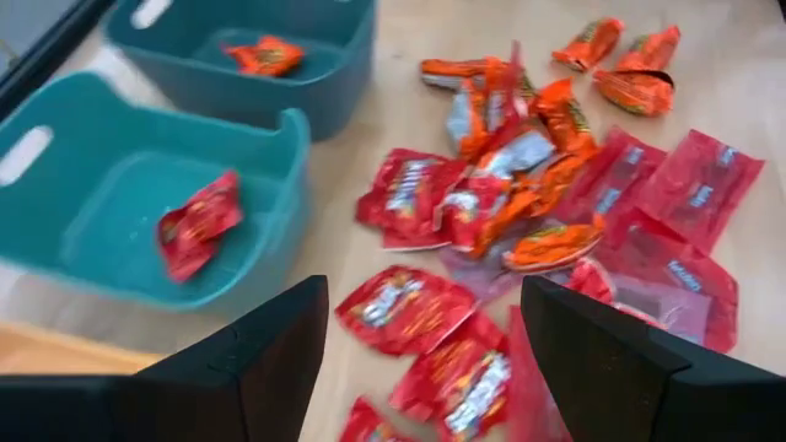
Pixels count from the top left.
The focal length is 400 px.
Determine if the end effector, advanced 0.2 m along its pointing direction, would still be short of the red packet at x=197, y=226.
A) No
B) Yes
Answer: A) No
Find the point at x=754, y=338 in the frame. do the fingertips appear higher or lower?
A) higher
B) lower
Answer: A) higher
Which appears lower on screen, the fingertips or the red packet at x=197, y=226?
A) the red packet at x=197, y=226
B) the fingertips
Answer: B) the fingertips
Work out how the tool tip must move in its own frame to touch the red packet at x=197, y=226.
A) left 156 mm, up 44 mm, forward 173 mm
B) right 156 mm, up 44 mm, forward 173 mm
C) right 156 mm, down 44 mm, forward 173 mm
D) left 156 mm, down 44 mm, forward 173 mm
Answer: D) left 156 mm, down 44 mm, forward 173 mm
